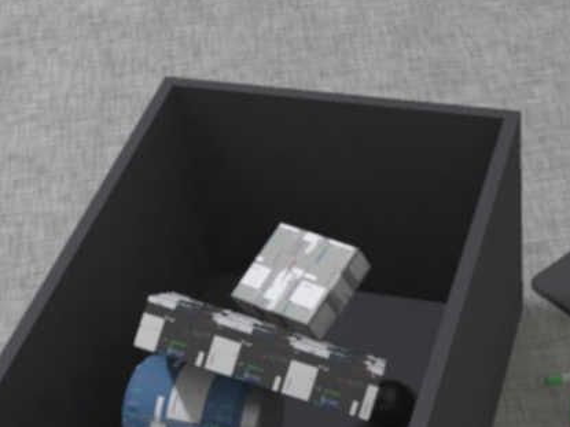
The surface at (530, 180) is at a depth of 1.41 metres.
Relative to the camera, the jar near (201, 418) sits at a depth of 1.06 metres.
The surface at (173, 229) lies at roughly 1.26 metres from the camera.
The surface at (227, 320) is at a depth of 1.03 metres.
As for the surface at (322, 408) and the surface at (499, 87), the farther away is the surface at (499, 87).
